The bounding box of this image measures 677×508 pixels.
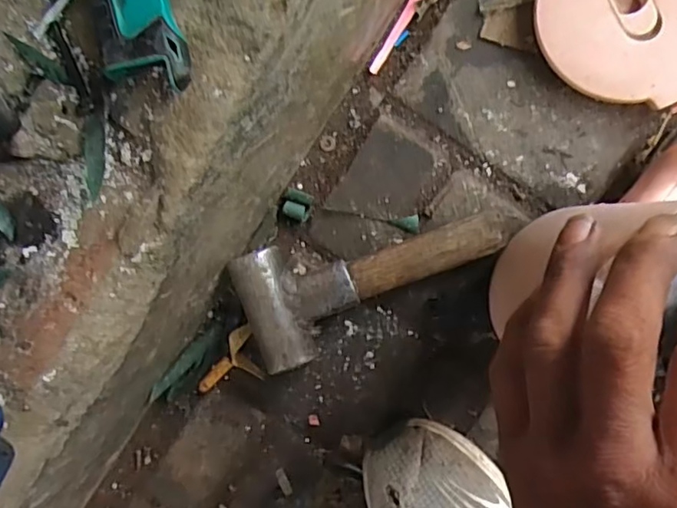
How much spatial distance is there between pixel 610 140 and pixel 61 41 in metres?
0.366

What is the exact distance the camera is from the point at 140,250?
31.2 cm

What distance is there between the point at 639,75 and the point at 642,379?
28.6 centimetres

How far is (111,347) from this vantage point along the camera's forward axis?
13.28 inches

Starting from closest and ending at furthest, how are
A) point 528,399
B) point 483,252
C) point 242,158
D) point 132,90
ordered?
1. point 528,399
2. point 132,90
3. point 242,158
4. point 483,252

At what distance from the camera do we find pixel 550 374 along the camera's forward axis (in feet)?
0.679

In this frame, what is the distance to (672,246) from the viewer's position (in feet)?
0.659

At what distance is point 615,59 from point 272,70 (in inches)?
9.79

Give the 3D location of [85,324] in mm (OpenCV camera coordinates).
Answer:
(-139, 39, 321)

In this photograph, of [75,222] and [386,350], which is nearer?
[75,222]

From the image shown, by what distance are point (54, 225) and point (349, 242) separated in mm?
214

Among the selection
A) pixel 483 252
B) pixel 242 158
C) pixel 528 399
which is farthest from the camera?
pixel 483 252

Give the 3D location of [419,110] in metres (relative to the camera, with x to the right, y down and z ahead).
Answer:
(0.061, -0.108, 0.443)

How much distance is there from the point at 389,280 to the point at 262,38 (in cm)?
20.7

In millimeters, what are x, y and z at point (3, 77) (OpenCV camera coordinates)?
(-167, -88, 292)

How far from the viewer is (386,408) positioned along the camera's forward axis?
0.459 meters

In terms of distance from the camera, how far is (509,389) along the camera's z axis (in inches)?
8.93

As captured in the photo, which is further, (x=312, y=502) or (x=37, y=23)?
(x=312, y=502)

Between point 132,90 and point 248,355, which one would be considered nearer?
point 132,90

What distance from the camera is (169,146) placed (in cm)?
29.0

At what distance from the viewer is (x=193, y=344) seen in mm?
467

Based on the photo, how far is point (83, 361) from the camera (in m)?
0.328

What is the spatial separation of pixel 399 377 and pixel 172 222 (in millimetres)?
230
